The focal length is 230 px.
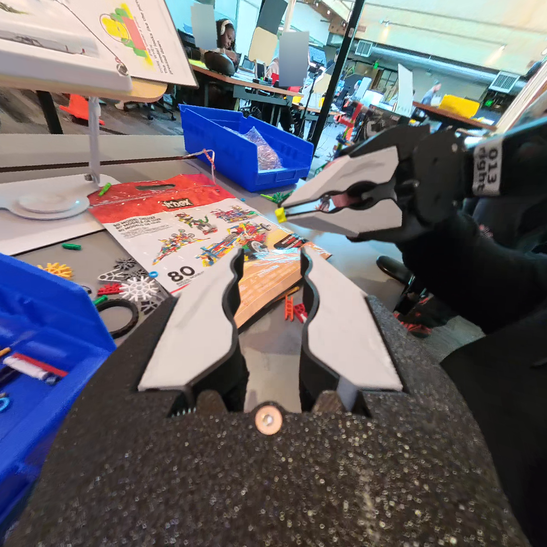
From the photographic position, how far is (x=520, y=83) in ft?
14.59

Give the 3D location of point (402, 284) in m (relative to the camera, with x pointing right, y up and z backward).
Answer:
(0.225, -0.020, -0.401)

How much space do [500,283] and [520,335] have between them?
8.8cm

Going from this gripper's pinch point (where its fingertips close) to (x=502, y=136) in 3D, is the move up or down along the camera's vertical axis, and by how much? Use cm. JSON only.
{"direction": "up", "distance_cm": 7.7}

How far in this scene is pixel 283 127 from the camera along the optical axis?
3.22 m

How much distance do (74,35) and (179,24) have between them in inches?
273.93

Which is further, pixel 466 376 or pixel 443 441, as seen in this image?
pixel 466 376

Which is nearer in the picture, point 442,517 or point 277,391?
point 442,517

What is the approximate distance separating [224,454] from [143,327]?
0.05m

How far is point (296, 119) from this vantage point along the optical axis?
302.7cm

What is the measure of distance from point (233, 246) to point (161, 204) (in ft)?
0.49

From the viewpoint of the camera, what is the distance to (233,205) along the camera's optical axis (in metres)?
0.45

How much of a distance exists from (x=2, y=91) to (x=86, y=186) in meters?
4.24

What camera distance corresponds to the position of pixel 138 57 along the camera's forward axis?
0.29m

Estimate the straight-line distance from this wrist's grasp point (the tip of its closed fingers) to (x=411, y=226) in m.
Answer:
0.13

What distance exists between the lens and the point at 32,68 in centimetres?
21.3

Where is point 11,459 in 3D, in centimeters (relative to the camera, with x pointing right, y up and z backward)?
(-12.7, -9.0, -11.1)

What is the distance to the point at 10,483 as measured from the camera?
4.39 inches

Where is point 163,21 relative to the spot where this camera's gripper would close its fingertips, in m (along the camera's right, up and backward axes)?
(-0.154, 0.335, -0.168)

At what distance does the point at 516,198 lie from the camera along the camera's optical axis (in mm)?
824

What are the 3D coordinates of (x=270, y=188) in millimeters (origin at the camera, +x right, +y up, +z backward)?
(-7, 211, -572)

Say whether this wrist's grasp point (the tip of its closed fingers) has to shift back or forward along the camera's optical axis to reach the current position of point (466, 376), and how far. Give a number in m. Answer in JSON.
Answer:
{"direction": "forward", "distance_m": 0.101}

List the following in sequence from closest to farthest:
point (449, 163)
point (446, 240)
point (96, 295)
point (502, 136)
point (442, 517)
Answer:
point (442, 517), point (502, 136), point (449, 163), point (96, 295), point (446, 240)

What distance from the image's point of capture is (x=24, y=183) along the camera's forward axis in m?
0.34

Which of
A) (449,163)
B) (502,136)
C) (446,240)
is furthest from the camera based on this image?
(446,240)

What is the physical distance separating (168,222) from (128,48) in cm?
21.5

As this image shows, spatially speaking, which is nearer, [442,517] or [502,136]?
[442,517]
